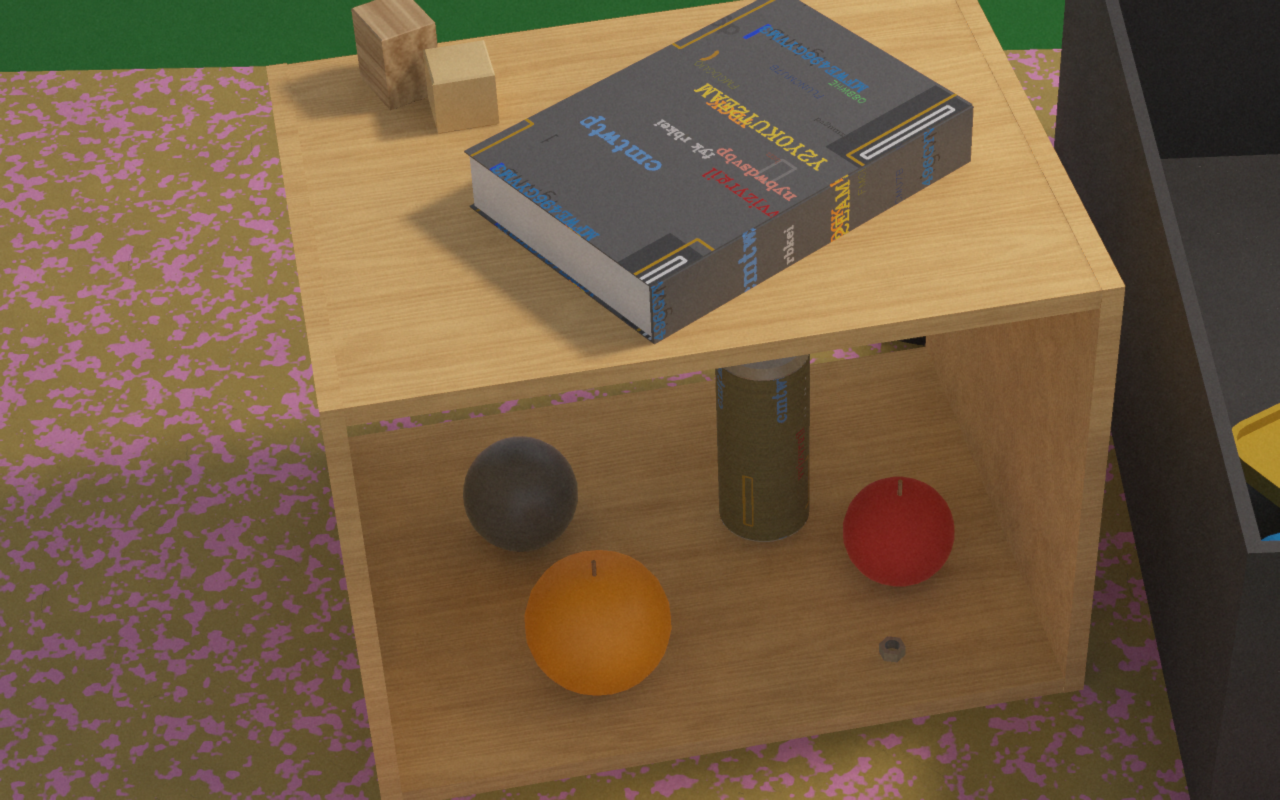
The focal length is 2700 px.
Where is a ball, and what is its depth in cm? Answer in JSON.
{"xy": [520, 494], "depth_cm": 152.8}
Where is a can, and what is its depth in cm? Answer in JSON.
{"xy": [764, 447], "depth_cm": 151.6}
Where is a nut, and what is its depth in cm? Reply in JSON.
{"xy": [892, 644], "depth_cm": 150.3}
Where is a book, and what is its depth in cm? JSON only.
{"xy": [718, 162], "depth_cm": 132.8}
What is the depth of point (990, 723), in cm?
147.6
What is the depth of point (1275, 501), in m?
1.512
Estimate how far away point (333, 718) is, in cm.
149.8
